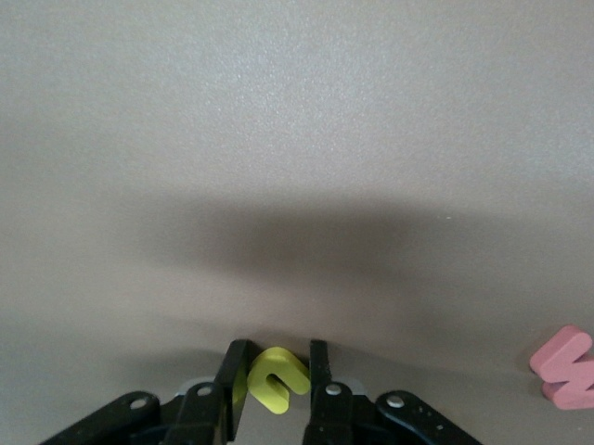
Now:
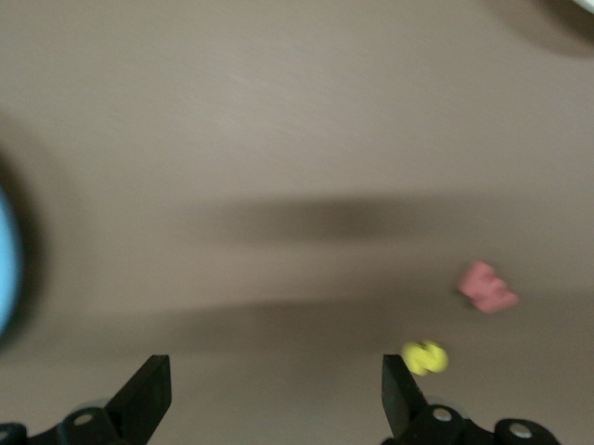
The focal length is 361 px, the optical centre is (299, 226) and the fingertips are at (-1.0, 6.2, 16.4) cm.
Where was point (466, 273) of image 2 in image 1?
[549, 343]
